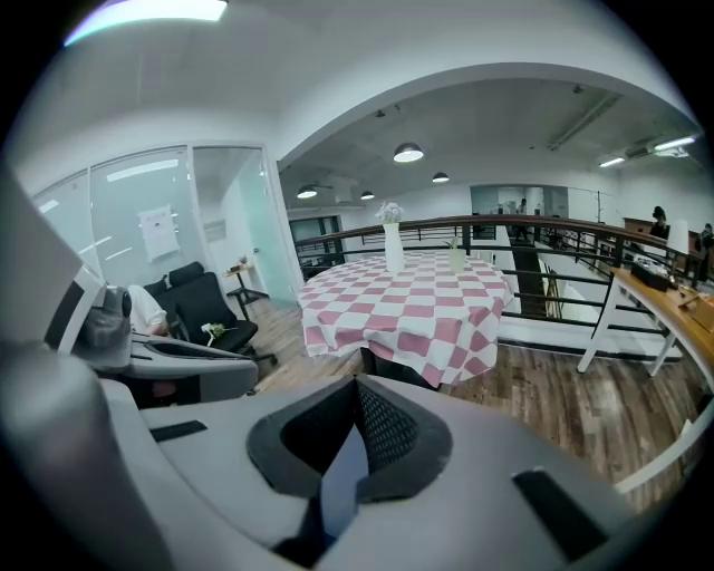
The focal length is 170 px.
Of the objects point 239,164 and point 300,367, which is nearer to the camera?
point 300,367

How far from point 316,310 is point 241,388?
1.502ft

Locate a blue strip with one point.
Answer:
[341, 478]

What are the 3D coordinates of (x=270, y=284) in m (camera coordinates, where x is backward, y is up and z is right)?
(-2.730, 0.122, -1.515)

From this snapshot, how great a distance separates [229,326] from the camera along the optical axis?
1266 millimetres

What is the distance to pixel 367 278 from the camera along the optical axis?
806 millimetres

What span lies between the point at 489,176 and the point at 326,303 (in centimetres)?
618.7

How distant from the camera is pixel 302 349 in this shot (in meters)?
1.57

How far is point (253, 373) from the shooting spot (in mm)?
129

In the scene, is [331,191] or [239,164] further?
[331,191]

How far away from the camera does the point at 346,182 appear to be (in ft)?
15.92

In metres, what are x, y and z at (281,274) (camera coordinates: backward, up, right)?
(-2.379, 0.255, -1.136)

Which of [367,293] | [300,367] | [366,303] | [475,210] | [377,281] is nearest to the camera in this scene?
[366,303]

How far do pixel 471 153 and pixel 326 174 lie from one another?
4.35m

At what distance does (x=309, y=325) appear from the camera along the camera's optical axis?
57.3 cm

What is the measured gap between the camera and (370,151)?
369.7 cm

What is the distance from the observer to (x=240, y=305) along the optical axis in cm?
127.6

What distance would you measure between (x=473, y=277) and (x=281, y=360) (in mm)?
1613
